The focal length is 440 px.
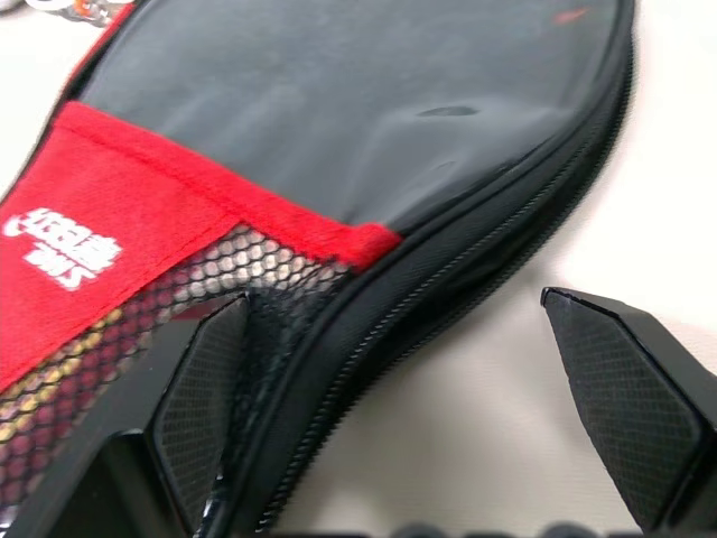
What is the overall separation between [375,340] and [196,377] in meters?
0.039

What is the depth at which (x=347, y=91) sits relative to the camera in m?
0.125

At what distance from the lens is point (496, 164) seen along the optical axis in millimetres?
106

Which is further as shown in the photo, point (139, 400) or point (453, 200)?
point (453, 200)

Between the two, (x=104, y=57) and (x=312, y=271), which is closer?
(x=312, y=271)

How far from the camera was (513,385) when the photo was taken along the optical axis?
10.6 cm

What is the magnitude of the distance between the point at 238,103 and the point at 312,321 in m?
0.075

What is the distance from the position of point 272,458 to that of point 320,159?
7.1cm

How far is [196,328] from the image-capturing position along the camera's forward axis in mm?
75

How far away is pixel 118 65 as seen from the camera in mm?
151

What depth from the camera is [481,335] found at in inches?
4.39

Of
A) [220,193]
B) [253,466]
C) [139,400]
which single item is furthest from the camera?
[220,193]

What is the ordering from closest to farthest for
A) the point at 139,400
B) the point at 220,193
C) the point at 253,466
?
the point at 139,400 < the point at 253,466 < the point at 220,193

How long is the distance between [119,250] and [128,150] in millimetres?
34

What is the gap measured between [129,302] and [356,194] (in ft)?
0.197

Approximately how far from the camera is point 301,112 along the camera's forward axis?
12.3 centimetres

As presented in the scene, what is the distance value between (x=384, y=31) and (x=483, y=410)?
0.115 m

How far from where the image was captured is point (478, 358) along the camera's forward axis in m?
0.110

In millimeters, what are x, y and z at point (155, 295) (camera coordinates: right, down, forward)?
(-46, 6, 103)

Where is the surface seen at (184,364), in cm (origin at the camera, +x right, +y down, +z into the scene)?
(-2.6, 1.5, 6.7)

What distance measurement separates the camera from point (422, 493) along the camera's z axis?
9.9 centimetres

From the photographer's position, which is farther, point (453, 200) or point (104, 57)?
point (104, 57)

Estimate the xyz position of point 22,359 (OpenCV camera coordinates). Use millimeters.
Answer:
(-78, 21, 103)
